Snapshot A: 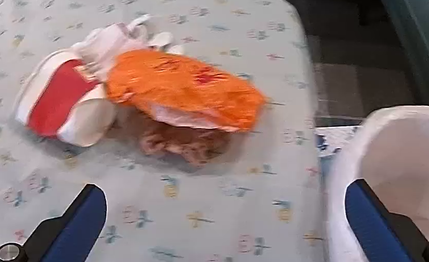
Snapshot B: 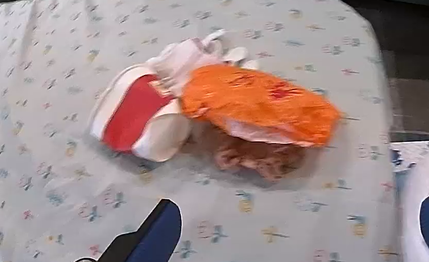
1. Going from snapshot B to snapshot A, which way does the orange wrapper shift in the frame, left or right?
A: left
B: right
A
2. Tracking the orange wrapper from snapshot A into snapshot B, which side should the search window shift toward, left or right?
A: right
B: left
A
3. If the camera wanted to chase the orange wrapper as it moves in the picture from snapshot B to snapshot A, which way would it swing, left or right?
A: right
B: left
B
